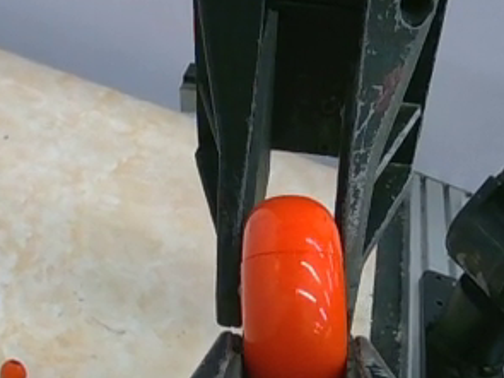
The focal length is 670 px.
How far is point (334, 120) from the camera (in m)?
0.21
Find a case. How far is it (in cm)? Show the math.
Pixel: (296, 308)
Endpoints: (242, 312), (346, 308)
Size in pixels = √((346 - 242)² + (312 - 308)²) = 104 px
Actual size ≈ 2.0 cm
Distance = focal length × actual size / size in pixels = 670 × 2.0 / 104 = 12.9 cm
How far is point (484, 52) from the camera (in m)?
0.72
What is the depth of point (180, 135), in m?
0.71
